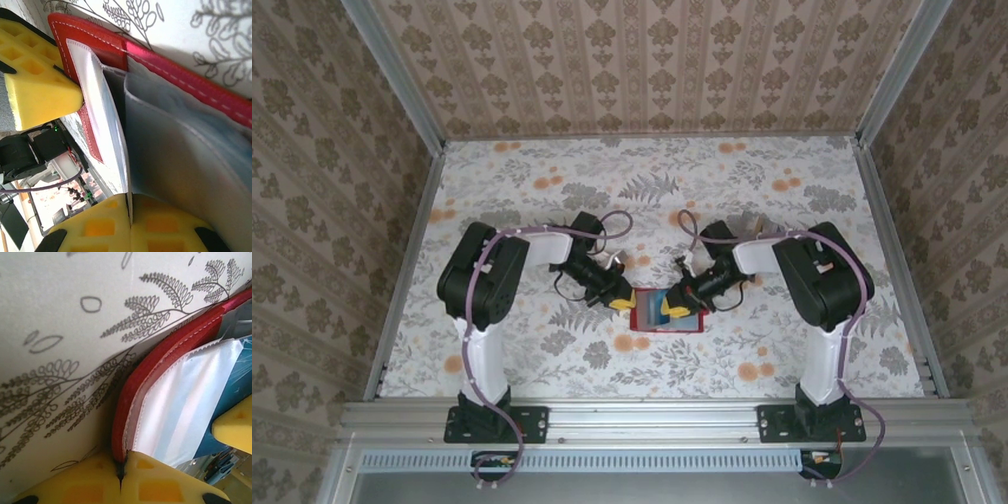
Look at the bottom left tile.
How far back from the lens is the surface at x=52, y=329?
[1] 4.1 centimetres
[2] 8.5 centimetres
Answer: 1
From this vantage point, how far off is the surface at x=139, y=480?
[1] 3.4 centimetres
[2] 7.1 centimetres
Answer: 2
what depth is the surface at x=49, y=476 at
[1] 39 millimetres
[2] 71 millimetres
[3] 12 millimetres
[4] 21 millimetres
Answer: 2
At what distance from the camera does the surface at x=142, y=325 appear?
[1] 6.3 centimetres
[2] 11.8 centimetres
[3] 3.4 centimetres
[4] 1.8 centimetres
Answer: 1
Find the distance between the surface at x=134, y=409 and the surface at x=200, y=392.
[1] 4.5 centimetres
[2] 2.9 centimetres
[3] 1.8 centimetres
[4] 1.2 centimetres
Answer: 1
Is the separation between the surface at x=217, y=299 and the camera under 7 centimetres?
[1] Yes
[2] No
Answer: 2
